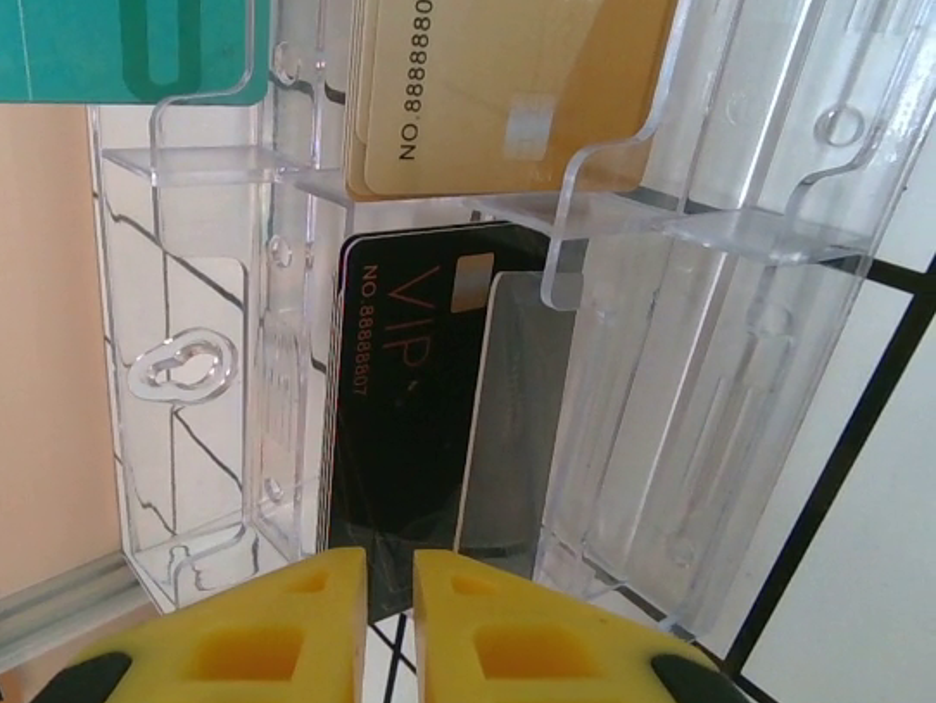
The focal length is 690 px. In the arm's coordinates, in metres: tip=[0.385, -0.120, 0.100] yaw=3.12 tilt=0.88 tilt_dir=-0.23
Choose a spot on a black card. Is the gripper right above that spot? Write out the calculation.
Black card: pixel (391, 413)
Where the gripper would land: (699, 410)
Offset right in the image ≈ -0.027 m
Offset up in the image ≈ 0.009 m
Image right, in the arm's axes = (cos(yaw), sin(yaw)) = (cos(3.12), sin(3.12)) = (-1.000, 0.022)
Image up, in the arm's axes = (-sin(yaw), cos(yaw)) = (-0.022, -1.000)
Move = offset right × image right + offset up × image up = -0.027 × (-1.000, 0.022) + 0.009 × (-0.022, -1.000) = (0.027, -0.010) m
Goal = tip + move = (0.385, -0.120) + (0.027, -0.010) = (0.412, -0.130) m
Length of the move = √(0.027² + (-0.010)²) = 0.029 m
Lined up (within 0.02 m)? 0.029 ≥ 0.02, so no
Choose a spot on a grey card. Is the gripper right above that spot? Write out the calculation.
Grey card: pixel (513, 413)
Where the gripper would land: (699, 410)
Offset right in the image ≈ -0.021 m
Offset up in the image ≈ 0.004 m
Image right, in the arm's axes = (cos(yaw), sin(yaw)) = (cos(3.12), sin(3.12)) = (-1.000, 0.022)
Image up, in the arm's axes = (-sin(yaw), cos(yaw)) = (-0.022, -1.000)
Move = offset right × image right + offset up × image up = -0.021 × (-1.000, 0.022) + 0.004 × (-0.022, -1.000) = (0.021, -0.004) m
Goal = tip + move = (0.385, -0.120) + (0.021, -0.004) = (0.406, -0.124) m
Length of the move = √(0.021² + (-0.004)²) = 0.021 m
Lined up (within 0.02 m)? 0.021 ≥ 0.02, so no
